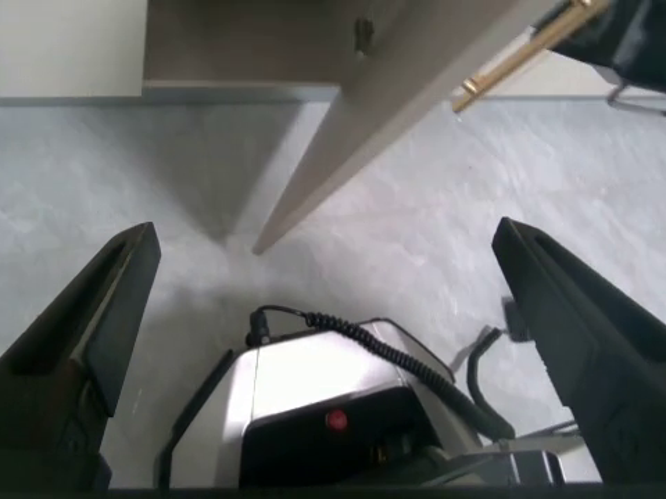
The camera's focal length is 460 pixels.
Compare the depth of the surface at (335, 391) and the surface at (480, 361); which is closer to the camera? surface at (335, 391)
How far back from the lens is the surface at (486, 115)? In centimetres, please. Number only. 125.5
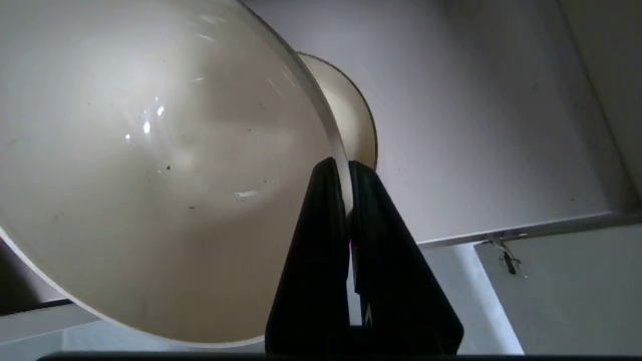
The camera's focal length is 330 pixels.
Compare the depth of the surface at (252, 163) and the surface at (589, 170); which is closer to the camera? surface at (252, 163)
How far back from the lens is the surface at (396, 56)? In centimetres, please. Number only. 23.3
